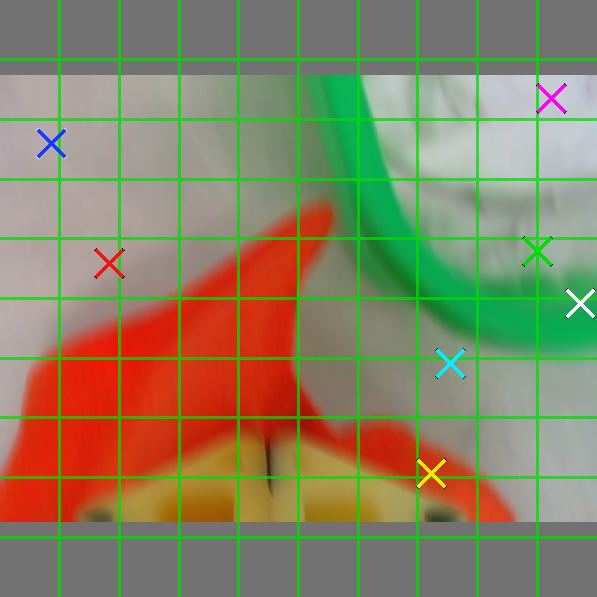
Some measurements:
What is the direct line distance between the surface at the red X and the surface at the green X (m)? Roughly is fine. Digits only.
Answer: 0.20
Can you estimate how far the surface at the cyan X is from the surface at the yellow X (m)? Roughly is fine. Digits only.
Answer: 0.05
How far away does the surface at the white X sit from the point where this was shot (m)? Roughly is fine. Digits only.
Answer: 0.17
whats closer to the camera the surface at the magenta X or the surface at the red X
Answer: surface at the red X
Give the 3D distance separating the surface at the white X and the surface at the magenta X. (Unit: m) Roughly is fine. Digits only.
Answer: 0.14
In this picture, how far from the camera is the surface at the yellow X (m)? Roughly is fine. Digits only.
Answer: 0.23
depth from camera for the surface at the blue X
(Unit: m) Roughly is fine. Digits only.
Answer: 0.23
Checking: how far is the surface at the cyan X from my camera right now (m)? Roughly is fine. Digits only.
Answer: 0.25
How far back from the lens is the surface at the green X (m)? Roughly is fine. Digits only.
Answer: 0.24
